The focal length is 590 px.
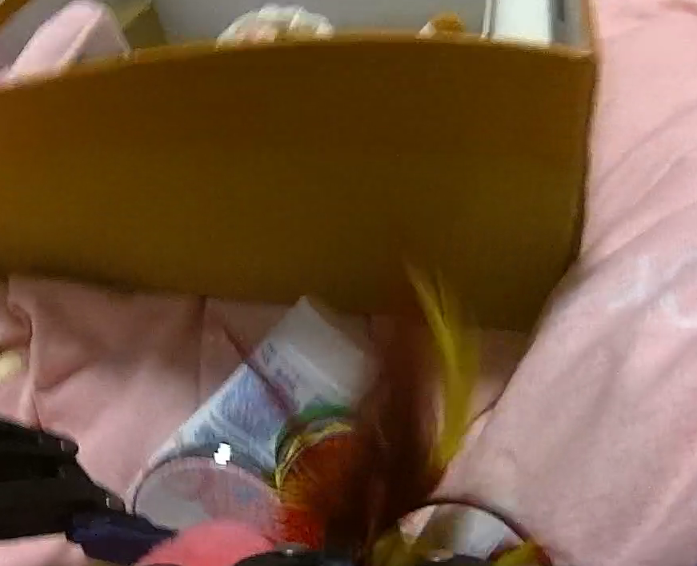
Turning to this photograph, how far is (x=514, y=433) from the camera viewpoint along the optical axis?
0.135m

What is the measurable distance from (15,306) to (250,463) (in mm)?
148

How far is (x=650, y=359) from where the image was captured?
117 mm

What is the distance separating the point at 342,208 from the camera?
19.0 centimetres

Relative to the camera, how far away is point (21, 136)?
19.5 centimetres

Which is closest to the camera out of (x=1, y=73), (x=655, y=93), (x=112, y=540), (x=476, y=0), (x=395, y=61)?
(x=395, y=61)

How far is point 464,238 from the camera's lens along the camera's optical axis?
186 millimetres

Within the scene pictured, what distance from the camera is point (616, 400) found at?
0.115 meters

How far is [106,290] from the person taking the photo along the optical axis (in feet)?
0.859

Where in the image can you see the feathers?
(417, 391)

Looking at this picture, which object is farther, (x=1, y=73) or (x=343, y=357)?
(x=1, y=73)

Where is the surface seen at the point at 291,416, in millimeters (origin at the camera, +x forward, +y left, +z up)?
(211, 21, -48)

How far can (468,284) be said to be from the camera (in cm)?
20.2

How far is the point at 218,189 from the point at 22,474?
0.374 feet

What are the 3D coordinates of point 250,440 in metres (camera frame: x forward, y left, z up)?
(0.214, 0.037, -0.057)

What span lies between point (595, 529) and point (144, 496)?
174 millimetres

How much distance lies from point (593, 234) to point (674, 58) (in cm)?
14.6

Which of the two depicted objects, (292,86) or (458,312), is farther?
(458,312)
